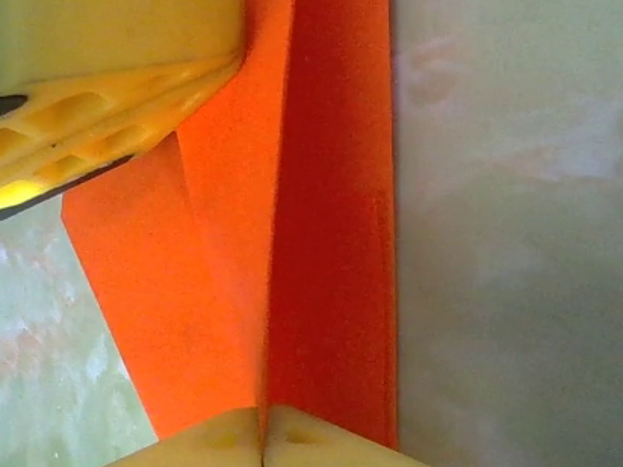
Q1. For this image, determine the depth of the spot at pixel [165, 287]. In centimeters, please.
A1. ~12.8 centimetres

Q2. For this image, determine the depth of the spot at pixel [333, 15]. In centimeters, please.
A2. ~9.4 centimetres

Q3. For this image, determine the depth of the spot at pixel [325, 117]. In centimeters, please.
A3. ~9.5 centimetres

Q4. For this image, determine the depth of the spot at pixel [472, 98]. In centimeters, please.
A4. ~8.1 centimetres

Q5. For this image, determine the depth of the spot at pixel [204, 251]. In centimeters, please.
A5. ~11.8 centimetres

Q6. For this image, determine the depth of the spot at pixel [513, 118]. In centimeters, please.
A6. ~7.7 centimetres

